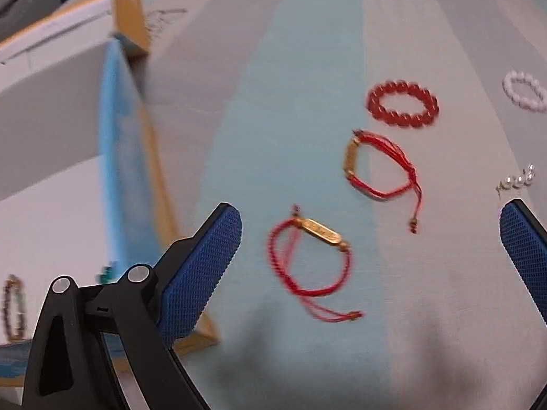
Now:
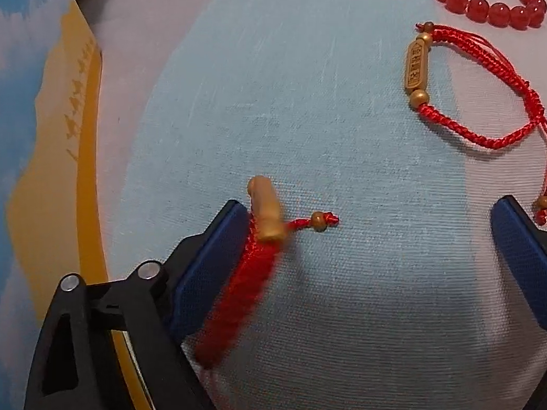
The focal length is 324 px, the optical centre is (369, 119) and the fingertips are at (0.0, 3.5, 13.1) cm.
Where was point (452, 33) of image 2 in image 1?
[372, 136]
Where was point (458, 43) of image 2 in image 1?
[374, 142]
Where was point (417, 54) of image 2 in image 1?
[350, 150]
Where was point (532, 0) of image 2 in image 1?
[429, 106]
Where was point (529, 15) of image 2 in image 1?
[424, 119]
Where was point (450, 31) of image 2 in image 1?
[371, 135]
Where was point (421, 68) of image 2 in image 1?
[352, 158]
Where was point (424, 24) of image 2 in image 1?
[357, 131]
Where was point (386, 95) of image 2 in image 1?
[333, 171]
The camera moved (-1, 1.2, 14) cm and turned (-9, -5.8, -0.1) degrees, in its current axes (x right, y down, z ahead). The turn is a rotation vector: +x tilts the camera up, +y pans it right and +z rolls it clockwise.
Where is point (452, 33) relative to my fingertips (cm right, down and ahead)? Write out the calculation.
In image 1: (372, 136)
Lens distortion: too large to triangulate
Depth by eye ≈ 15.2 cm
Right of the camera ≈ 4.1 cm
Down from the camera ≈ -4.3 cm
Offset = (right, down, depth) − fingertips = (4.1, -4.3, 15.2) − (0.0, 3.5, 13.1) = (4.1, -7.8, 2.1) cm
Between the fingers? no
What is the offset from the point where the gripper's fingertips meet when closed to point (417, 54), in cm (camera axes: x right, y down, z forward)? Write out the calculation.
In image 1: (350, 150)
Lens distortion: too large to triangulate
Depth by eye ≈ 14.3 cm
Right of the camera = (x − centre x) × depth / focal length = (417 − 369) × 14.3 / 324 = 2.1 cm
Down from the camera = (y − centre y) × depth / focal length = (54 − 119) × 14.3 / 324 = -2.9 cm
Offset = (right, down, depth) − fingertips = (2.1, -2.9, 14.3) − (0.0, 3.5, 13.1) = (2.1, -6.4, 1.2) cm
Between the fingers? no
